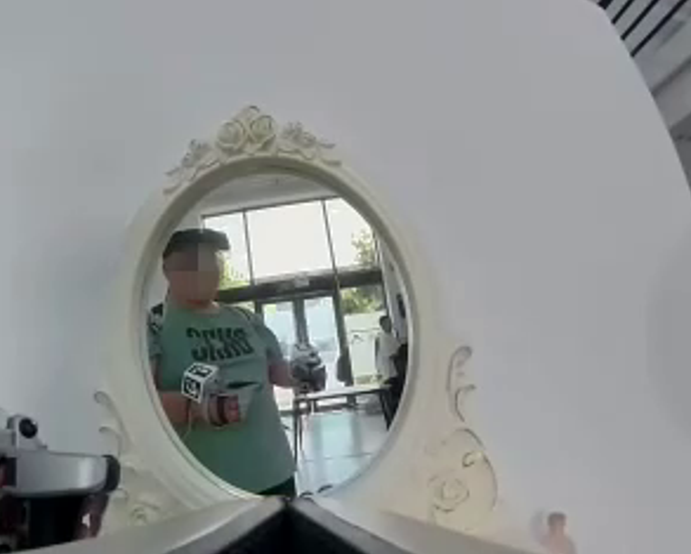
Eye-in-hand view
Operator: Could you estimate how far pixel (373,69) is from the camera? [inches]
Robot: 26.0
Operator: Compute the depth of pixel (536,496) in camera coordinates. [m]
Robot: 0.515
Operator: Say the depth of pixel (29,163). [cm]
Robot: 57.0
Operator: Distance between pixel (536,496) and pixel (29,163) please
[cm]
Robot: 116.8
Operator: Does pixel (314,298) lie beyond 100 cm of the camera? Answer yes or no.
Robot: no
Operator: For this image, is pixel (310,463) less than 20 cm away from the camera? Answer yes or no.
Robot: no
